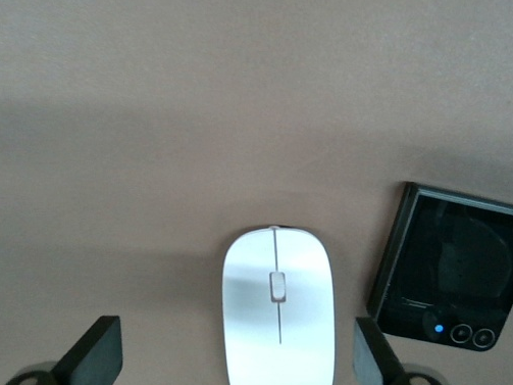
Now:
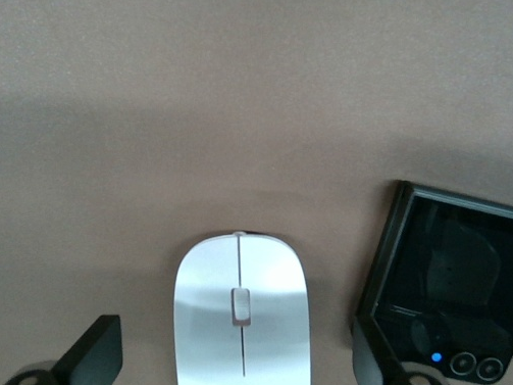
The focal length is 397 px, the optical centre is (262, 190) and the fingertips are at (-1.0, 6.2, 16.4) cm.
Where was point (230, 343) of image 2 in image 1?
[269, 319]
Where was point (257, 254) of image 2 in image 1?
[290, 245]
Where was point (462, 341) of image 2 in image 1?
[460, 315]
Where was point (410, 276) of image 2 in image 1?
[416, 266]
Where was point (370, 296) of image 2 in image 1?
[382, 283]
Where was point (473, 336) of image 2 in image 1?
[469, 312]
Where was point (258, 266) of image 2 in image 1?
[291, 254]
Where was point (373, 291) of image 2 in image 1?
[384, 278]
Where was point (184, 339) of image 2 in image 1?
[230, 317]
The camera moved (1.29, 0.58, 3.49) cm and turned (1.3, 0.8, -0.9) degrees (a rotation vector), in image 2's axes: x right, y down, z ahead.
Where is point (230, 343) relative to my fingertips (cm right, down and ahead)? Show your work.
In image 1: (269, 319)
Lens distortion: small
With the camera's turn undone = (269, 319) rotated by (-1.3, -0.8, 0.9) degrees = (261, 329)
Disparity in x = 261 - 230 = 31 px
Pixels from centre = 261 - 262 = -1 px
Depth = (focal length * move right - pixels from centre * move ahead) / disparity = (397 * 1.29 - (-1) * 3.49) / 31 = (512.13 - (-3.49)) / 31 = 515.62 / 31 = 16.6 cm
Right of the camera = (x - centre x) * depth / focal length = (230 - 262) * 16.6 / 397 = -1.3 cm
Down from the camera = (y - centre y) * depth / focal length = (343 - 190) * 16.6 / 397 = 6.4 cm
Offset = (right, down, depth) - fingertips = (-1.3, 6.4, 16.6) - (-1.0, 6.2, 16.4) = (-0.3, 0.2, 0.2) cm
Would closing now pinch that exact spot? yes
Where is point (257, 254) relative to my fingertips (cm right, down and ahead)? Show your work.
In image 1: (290, 245)
Lens distortion: small
With the camera's turn undone = (290, 245) rotated by (-1.3, -0.8, 0.9) degrees = (284, 255)
Disparity in x = 284 - 257 = 27 px
Pixels from centre = 284 - 262 = 22 px
Depth = (focal length * move right - pixels from centre * move ahead) / disparity = (397 * 1.29 - 22 * 3.49) / 27 = (512.13 - 76.78) / 27 = 435.35 / 27 = 16.1 cm
Right of the camera = (x - centre x) * depth / focal length = (257 - 262) * 16.1 / 397 = -0.2 cm
Down from the camera = (y - centre y) * depth / focal length = (254 - 190) * 16.1 / 397 = 2.6 cm
Offset = (right, down, depth) - fingertips = (-0.2, 2.6, 16.1) - (-1.0, 6.2, 16.4) = (0.8, -3.6, -0.3) cm
Would closing now pinch that exact spot? no
